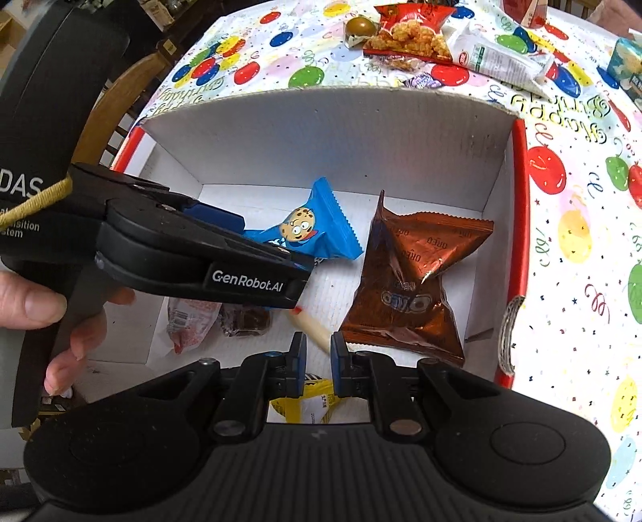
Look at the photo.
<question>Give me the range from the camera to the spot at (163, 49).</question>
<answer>61.3 inches</answer>
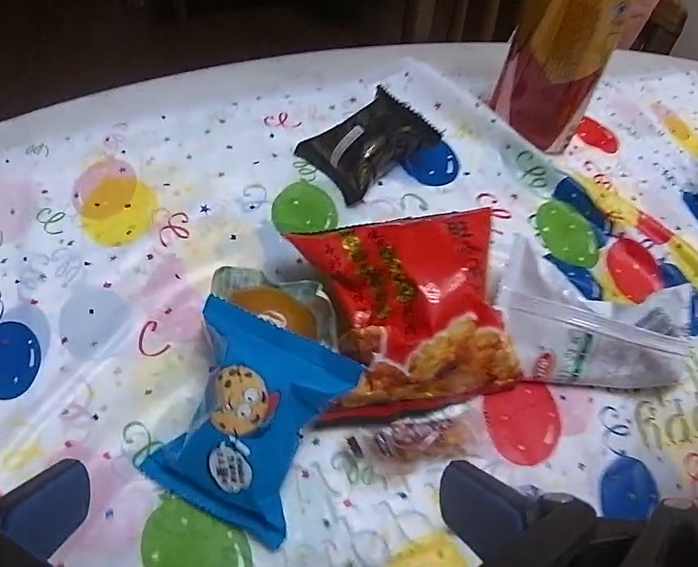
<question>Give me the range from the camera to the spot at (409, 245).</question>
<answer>9.4 inches</answer>
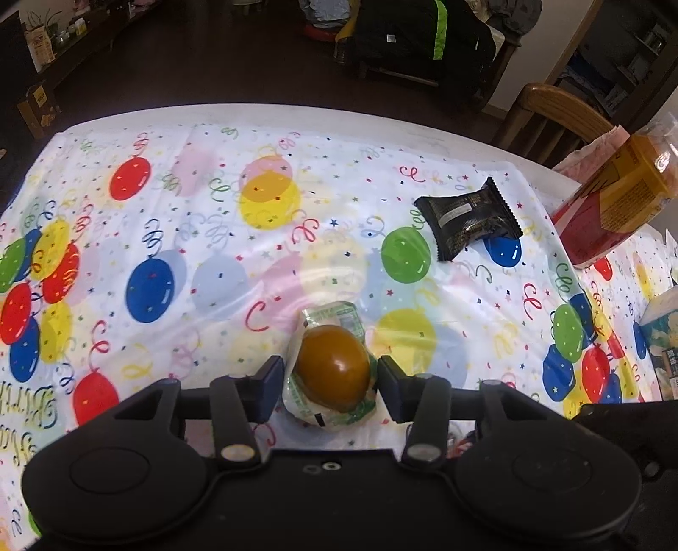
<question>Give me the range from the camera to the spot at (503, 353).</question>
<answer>7.9 inches</answer>
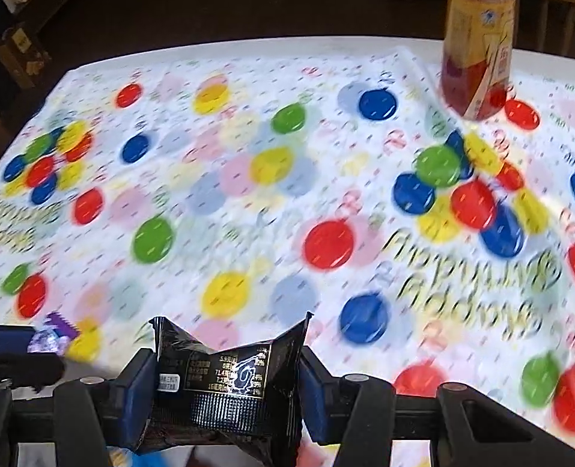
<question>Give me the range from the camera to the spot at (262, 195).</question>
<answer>16.6 inches</answer>
